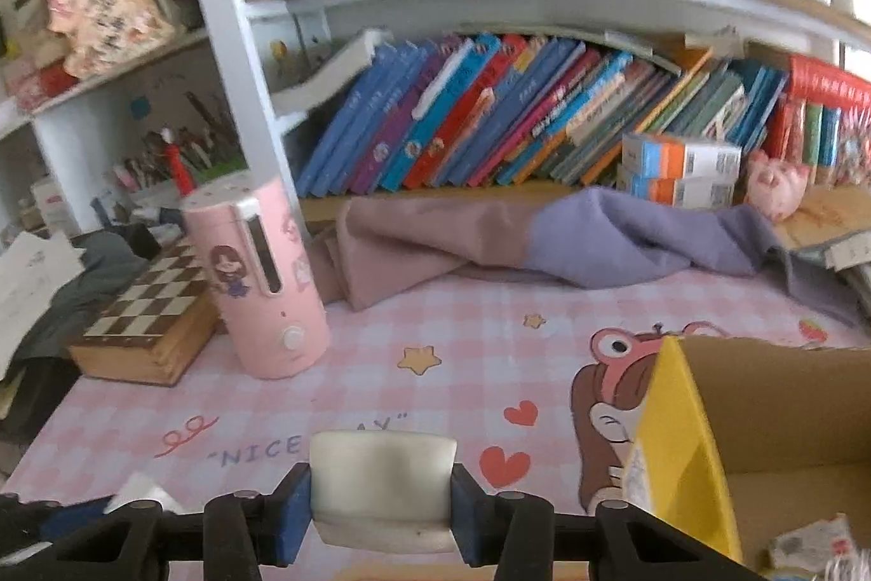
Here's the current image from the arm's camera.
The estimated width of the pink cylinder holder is 0.08 m.
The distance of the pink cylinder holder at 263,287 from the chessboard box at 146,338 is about 0.15 m.
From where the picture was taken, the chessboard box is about 0.41 m away.
